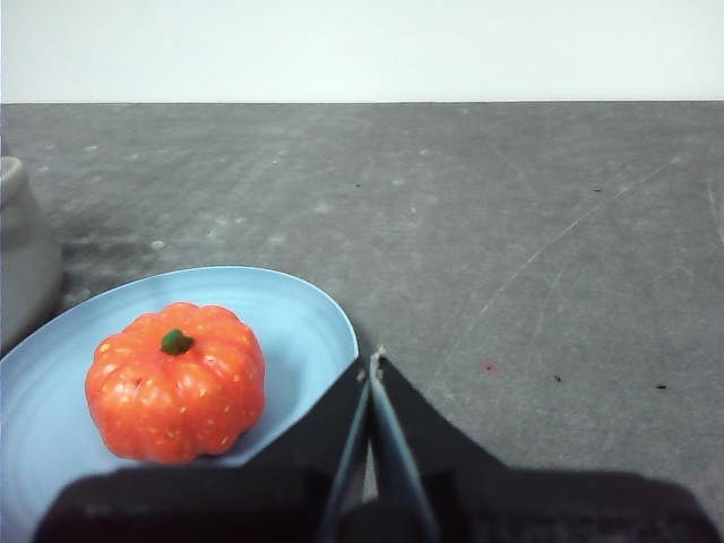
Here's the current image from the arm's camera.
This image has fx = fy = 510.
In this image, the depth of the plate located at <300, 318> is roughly 32.5 centimetres.
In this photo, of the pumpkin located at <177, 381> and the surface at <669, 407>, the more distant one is the surface at <669, 407>.
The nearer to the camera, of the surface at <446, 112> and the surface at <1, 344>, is the surface at <1, 344>.
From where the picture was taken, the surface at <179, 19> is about 73.9 centimetres away.
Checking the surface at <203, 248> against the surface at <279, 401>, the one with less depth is the surface at <279, 401>.
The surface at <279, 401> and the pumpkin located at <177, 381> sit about 7.1 centimetres from each other.
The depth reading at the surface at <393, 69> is 72.2 centimetres.
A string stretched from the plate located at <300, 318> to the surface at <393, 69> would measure 51.2 centimetres.
